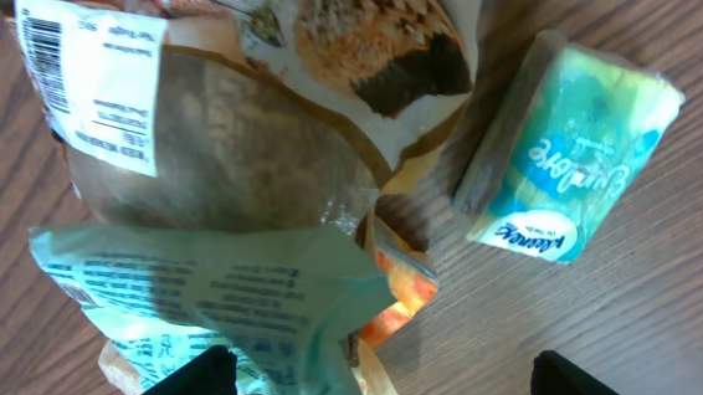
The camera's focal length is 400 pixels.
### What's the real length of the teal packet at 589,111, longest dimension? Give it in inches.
2.8 inches.

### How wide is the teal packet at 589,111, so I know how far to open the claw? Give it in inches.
2.0 inches.

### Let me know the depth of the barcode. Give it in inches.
3.9 inches.

